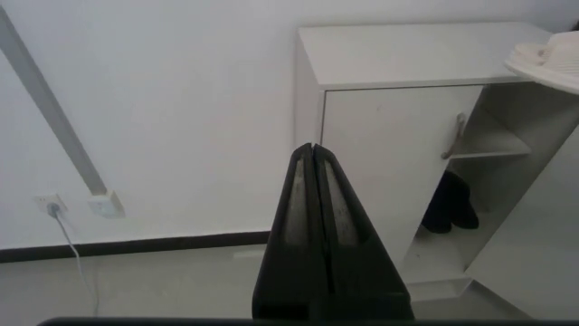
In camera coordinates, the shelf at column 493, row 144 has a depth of 28.6 inches.
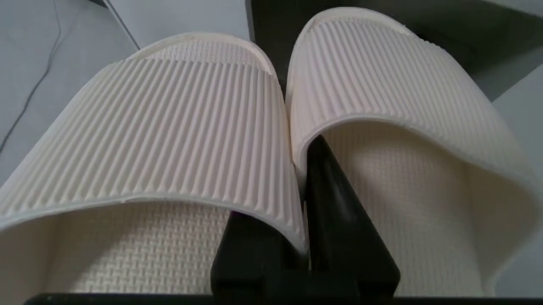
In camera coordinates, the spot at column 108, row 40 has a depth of 44.6 inches.
